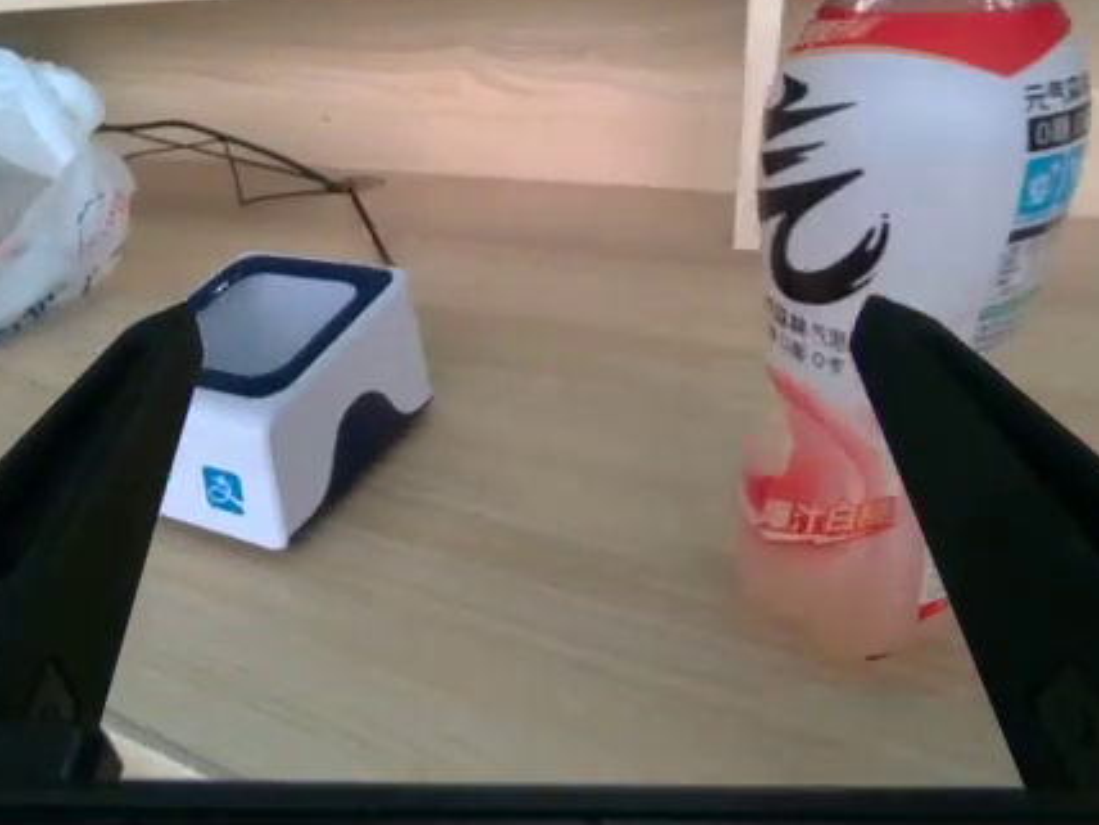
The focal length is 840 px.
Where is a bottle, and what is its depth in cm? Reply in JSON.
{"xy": [928, 114], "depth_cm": 15.6}
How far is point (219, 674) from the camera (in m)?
0.249
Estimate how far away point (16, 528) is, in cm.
8.1
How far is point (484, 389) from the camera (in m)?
0.372
